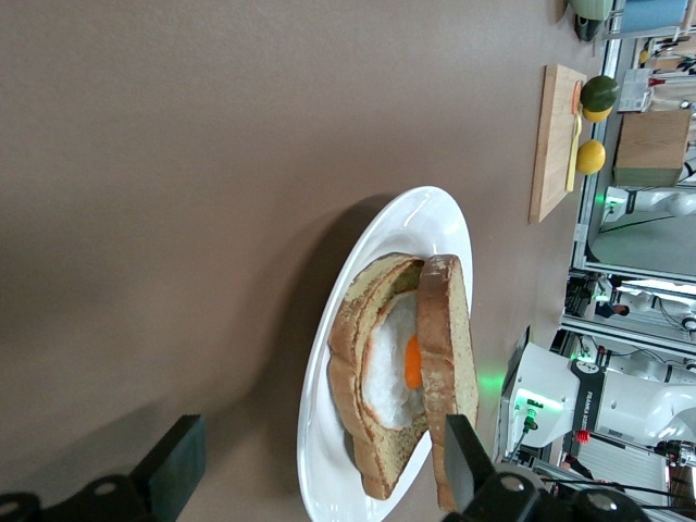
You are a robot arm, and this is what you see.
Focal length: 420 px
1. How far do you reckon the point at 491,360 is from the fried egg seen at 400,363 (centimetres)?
Close to 41.5 centimetres.
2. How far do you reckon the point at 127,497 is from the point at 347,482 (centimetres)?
Close to 18.2 centimetres.
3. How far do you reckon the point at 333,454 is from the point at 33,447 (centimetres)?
Close to 16.6 centimetres.
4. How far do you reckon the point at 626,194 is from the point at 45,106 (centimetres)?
Close to 270.4 centimetres.
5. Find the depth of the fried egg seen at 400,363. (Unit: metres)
The camera is 0.257 metres from the fried egg seen at 400,363.
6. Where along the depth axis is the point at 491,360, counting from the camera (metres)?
0.624 metres.
